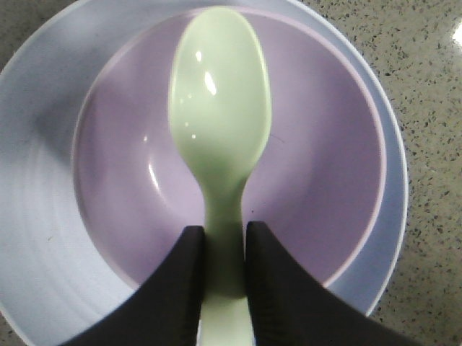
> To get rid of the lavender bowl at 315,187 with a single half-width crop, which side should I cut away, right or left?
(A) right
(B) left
(A) right
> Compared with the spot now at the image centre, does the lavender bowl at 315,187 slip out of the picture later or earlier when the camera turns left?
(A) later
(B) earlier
(B) earlier
